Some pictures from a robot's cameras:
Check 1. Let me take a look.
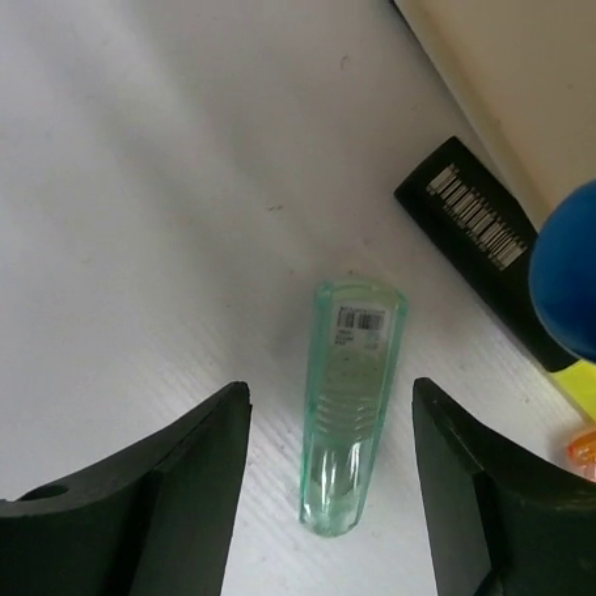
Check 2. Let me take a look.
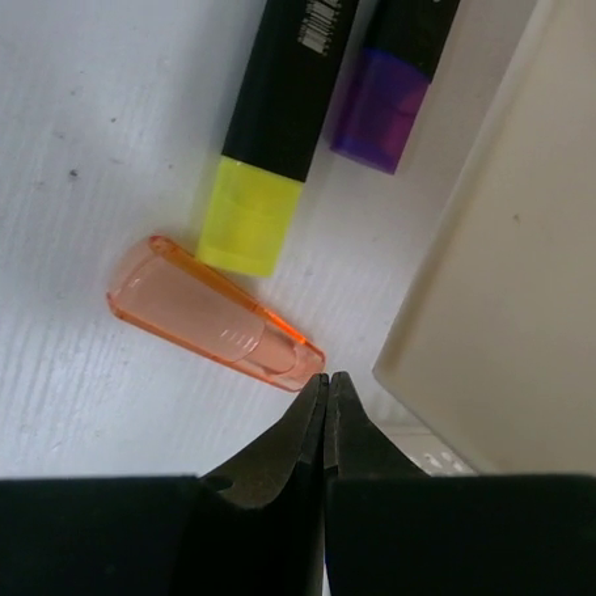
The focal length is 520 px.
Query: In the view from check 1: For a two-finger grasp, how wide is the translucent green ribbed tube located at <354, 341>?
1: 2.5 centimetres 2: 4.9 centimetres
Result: 1
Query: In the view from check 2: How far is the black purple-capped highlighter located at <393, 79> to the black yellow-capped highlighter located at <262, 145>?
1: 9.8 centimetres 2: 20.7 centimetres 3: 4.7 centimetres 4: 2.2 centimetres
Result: 3
